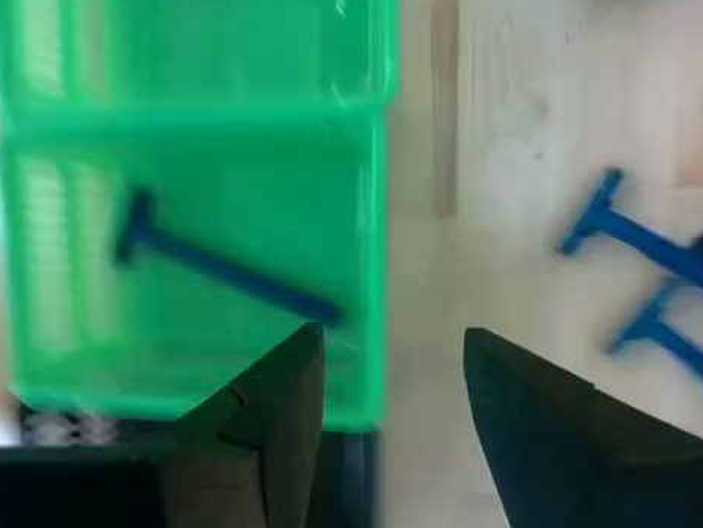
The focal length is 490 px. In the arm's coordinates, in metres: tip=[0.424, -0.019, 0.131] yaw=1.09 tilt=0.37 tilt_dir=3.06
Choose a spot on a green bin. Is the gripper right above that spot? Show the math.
Green bin: at (189, 264)
Going straight down, the gripper lands at: (412, 300)
Offset right in the image ≈ -0.101 m
Offset up in the image ≈ 0.017 m
Image right, in the arm's axes = (cos(yaw), sin(yaw)) = (cos(1.09), sin(1.09)) = (0.462, 0.887)
Image up, in the arm's axes = (-sin(yaw), cos(yaw)) = (-0.887, 0.462)
Move = offset right * image right + offset up * image up = -0.101 * (0.462, 0.887) + 0.017 * (-0.887, 0.462) = (-0.062, -0.082) m
New position = tip + move = (0.424, -0.019) + (-0.062, -0.082) = (0.362, -0.101) m
Distance to move = sqrt((-0.062)^2 + (-0.082)^2) = 0.103 m
Lined up (within 0.02 m)? 0.103 >= 0.02, so no
